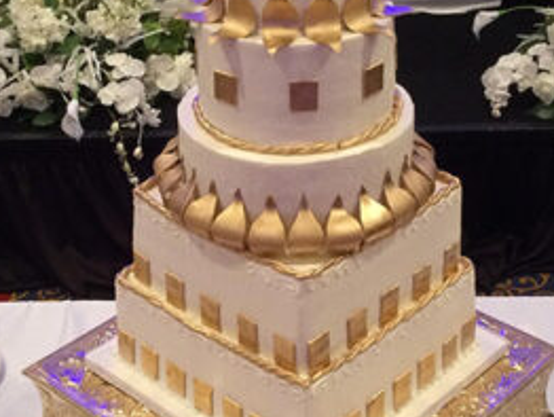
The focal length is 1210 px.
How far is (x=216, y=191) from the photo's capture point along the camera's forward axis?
1346 mm

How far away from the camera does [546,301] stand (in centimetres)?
192

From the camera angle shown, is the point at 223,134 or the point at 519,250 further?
the point at 519,250

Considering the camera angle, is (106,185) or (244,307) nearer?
(244,307)

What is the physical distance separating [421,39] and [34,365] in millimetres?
1966

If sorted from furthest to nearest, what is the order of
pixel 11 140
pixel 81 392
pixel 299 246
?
pixel 11 140, pixel 81 392, pixel 299 246

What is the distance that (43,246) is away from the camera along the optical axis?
2.99m

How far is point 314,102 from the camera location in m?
1.29

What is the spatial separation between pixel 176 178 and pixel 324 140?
0.19 meters

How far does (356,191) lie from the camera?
133 cm

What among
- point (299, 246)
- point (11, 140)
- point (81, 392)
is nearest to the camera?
point (299, 246)

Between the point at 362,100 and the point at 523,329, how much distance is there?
670 millimetres

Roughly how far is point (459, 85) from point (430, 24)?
405 mm

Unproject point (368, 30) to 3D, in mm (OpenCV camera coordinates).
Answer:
(96, -186, 1273)

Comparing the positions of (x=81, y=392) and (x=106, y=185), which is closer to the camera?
(x=81, y=392)

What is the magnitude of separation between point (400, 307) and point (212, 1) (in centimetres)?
43

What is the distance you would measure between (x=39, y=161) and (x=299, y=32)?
175 centimetres

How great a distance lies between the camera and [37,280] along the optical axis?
3071 mm

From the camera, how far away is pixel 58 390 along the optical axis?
153 cm

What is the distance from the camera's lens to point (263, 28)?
125 cm

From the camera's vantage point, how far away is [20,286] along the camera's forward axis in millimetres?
3073

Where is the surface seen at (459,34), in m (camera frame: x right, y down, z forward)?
(0.50, -0.47, 3.31)

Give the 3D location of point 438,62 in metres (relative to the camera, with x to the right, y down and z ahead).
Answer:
(0.42, -0.38, 3.16)
